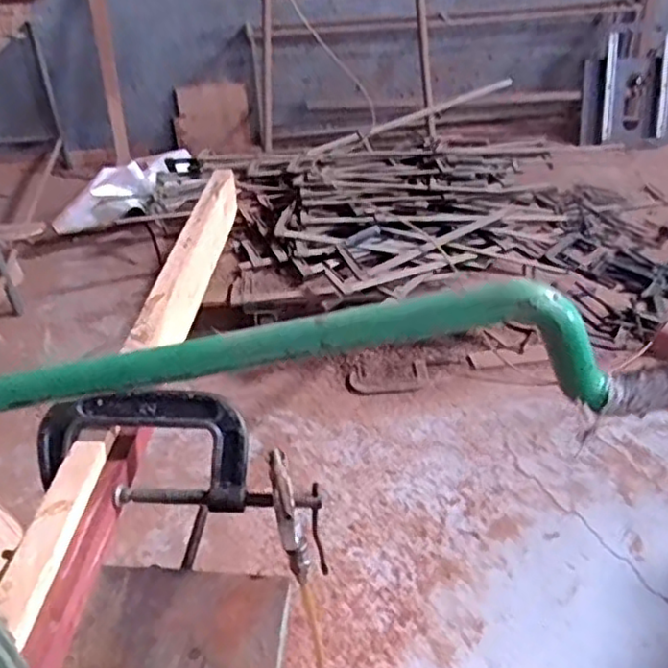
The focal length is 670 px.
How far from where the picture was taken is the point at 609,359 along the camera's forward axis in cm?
201.7

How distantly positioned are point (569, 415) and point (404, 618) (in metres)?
0.705

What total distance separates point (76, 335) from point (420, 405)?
3.778 ft

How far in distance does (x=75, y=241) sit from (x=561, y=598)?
203.2 cm

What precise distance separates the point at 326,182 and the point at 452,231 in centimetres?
42.2

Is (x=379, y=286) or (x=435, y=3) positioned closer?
(x=379, y=286)

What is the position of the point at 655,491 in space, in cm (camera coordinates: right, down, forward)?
(74.7, 36.7, 156.9)

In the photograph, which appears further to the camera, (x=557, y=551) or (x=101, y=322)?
(x=101, y=322)

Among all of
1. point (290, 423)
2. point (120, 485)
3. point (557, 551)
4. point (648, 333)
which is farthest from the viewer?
point (648, 333)

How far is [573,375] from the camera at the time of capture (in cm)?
35.3

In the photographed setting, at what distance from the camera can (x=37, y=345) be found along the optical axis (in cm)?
215.0

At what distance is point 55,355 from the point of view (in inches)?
86.20

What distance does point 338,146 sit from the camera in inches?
96.92

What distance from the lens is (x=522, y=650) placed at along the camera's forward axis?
136.0cm

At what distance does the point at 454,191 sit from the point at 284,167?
0.630 m

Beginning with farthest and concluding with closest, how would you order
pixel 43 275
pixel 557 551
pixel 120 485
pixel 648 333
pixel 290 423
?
pixel 43 275 > pixel 648 333 > pixel 290 423 > pixel 557 551 > pixel 120 485

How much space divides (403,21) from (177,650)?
2.559 metres

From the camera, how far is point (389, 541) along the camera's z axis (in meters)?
1.561

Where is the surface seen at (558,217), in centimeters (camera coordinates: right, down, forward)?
(78.4, -40.8, 235.9)

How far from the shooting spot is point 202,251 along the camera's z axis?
0.908m

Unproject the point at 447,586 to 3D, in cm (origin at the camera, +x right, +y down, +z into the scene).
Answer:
(24.9, 55.4, 147.7)

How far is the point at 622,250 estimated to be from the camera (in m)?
2.394

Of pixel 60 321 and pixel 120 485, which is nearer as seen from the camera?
pixel 120 485
